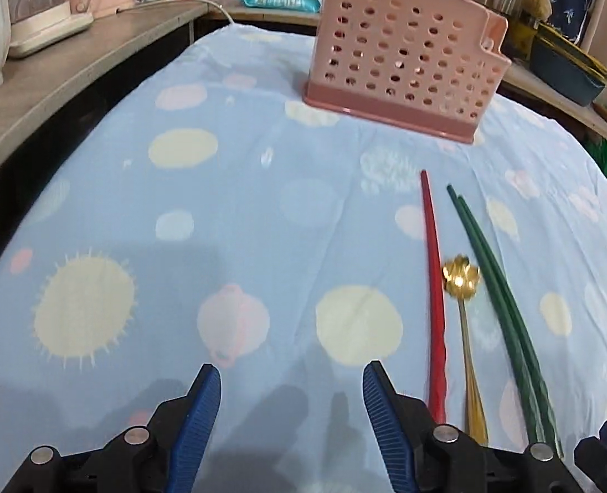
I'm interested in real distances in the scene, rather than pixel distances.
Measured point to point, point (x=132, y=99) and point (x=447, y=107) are 309 millimetres apart.
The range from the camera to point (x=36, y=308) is 145 millimetres.
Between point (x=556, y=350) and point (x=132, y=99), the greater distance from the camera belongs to point (x=132, y=99).
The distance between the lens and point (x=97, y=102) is 298 millimetres.
